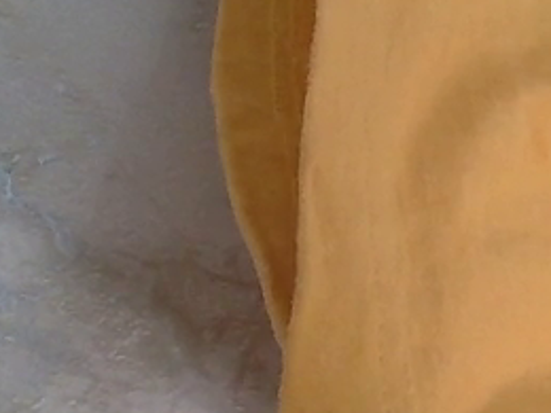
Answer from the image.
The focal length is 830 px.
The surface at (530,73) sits 10.4 inches from the camera.
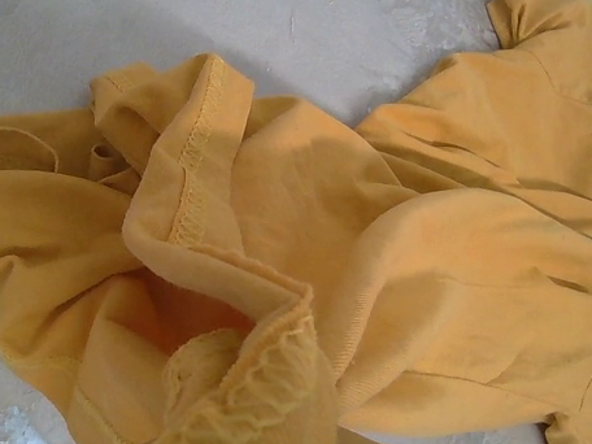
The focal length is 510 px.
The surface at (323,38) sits 12.5 inches from the camera.
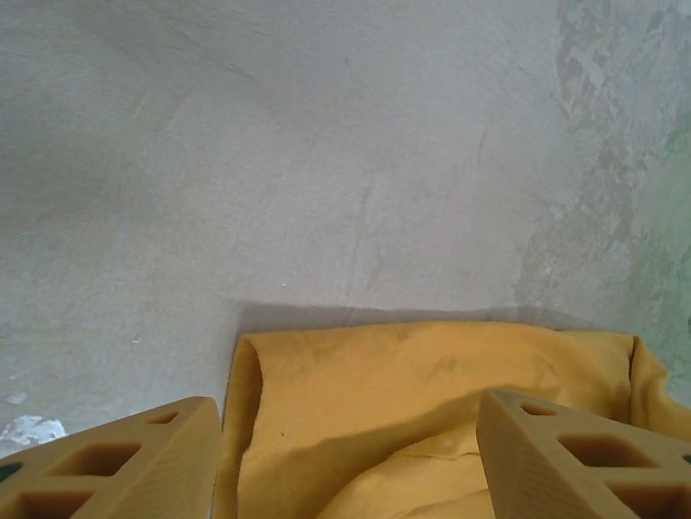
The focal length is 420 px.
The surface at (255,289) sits 6.3 inches from the camera.
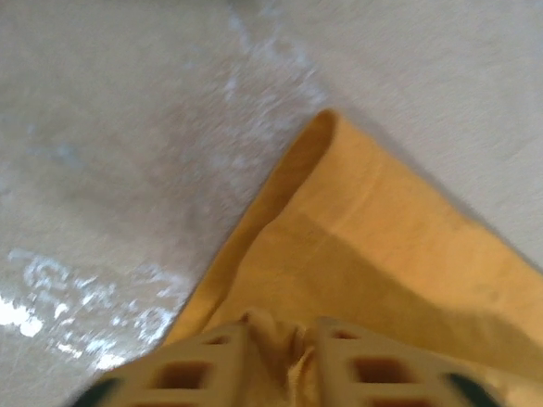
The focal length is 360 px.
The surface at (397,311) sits 5.5 inches from the camera.
